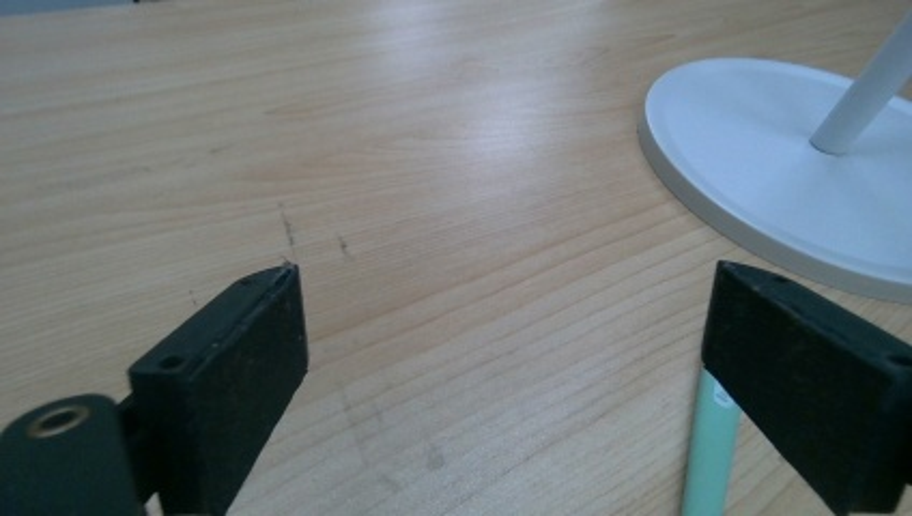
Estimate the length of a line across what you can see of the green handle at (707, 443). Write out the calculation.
True size ≈ 1.4 cm
Endpoints: (689, 441), (733, 447)
Apparent size = sqrt((733 - 689)^2 + (447 - 441)^2) = 44 px
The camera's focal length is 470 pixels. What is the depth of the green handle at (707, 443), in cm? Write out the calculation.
Depth = focal length * true size / apparent size = 470 * 1.4 / 44 = 15.0 cm
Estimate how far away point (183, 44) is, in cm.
31.5
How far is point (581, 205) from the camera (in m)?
0.237
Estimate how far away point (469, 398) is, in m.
0.166
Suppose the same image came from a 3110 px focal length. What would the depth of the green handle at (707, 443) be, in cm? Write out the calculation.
Depth = focal length * true size / apparent size = 3110 * 1.4 / 44 = 99.0 cm
